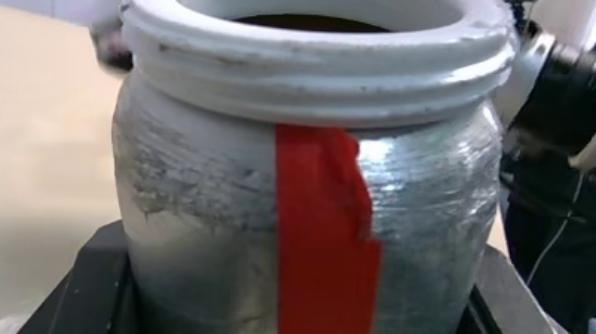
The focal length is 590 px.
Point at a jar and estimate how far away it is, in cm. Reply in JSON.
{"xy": [309, 282], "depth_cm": 5.8}
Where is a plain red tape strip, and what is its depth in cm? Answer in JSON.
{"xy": [321, 328], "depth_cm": 6.0}
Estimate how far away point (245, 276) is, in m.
0.059
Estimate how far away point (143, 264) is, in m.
0.068
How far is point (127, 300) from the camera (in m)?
0.071
